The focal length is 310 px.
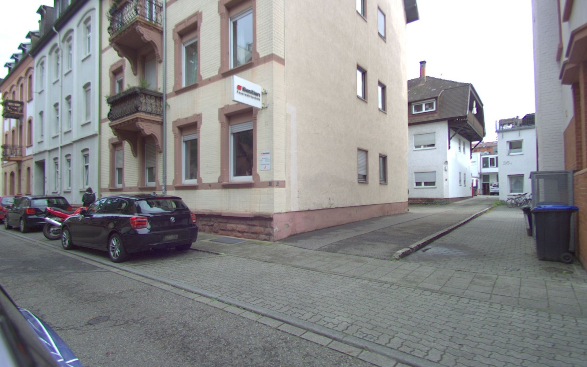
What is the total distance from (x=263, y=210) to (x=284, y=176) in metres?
1.09

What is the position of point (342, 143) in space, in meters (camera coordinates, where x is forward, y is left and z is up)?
(11.08, -1.94, 1.36)

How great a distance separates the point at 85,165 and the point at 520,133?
33127 mm

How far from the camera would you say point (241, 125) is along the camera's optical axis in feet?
30.0

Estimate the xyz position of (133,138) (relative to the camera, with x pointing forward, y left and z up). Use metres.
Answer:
(12.73, 6.47, 1.79)

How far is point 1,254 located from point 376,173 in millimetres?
12684

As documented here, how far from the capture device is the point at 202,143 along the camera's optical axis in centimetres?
998

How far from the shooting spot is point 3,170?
96.4 feet

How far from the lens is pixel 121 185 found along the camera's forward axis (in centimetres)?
1424

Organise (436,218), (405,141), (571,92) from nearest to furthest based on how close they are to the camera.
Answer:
1. (571,92)
2. (436,218)
3. (405,141)

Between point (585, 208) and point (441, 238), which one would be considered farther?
point (441, 238)

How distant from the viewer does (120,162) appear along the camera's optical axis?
14.2m

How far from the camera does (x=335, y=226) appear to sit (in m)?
10.5

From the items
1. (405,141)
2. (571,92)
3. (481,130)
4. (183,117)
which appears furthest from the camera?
(481,130)

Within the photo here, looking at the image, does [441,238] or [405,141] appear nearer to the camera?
[441,238]

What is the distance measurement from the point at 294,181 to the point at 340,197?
2.72 meters

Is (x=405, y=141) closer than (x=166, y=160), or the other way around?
(x=166, y=160)

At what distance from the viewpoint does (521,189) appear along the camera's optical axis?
27.1 metres

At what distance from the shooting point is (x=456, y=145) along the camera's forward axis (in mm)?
30007

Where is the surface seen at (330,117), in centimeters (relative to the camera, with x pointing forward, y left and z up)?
(1046, -142, 217)

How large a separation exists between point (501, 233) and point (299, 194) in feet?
21.1

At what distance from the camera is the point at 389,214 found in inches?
578

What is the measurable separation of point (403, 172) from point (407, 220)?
14.8 feet
